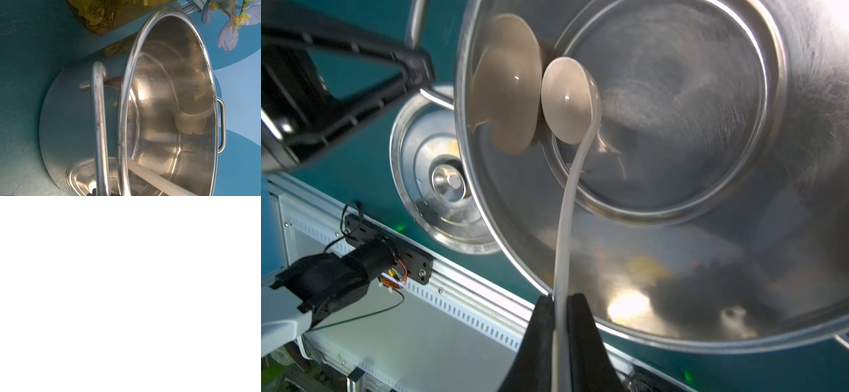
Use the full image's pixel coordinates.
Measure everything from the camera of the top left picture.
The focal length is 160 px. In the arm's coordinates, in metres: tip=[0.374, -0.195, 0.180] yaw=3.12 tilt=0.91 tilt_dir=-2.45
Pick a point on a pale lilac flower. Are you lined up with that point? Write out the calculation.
Pale lilac flower: pixel (238, 19)
Going straight down, the gripper lands at: (108, 191)
Offset right in the picture ≈ 0.175 m
Offset up in the picture ≈ 0.148 m
Picture right, in the arm's axes = (cos(yaw), sin(yaw)) = (cos(3.12), sin(3.12)) = (-1.000, 0.022)
Picture up, in the arm's axes = (-sin(yaw), cos(yaw)) = (-0.022, -1.000)
Move = offset right · picture right + offset up · picture up = 0.175 · (-1.000, 0.022) + 0.148 · (-0.022, -1.000) = (-0.178, -0.144) m
Goal = tip + move = (0.374, -0.195) + (-0.178, -0.144) = (0.196, -0.339) m
Length of the move = √((-0.178)² + (-0.144)²) = 0.229 m
Lined up (within 0.02 m)? 0.229 ≥ 0.02, so no
